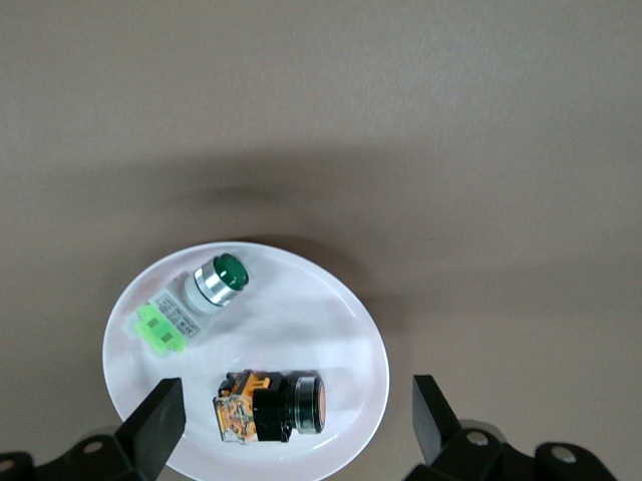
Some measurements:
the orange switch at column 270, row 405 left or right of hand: left
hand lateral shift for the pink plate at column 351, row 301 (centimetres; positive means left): -3
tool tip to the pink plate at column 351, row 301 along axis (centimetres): 7
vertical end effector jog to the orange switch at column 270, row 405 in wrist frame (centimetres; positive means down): +5
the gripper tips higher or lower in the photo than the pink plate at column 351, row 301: lower
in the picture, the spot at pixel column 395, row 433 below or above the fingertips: below
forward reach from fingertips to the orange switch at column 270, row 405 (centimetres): 7
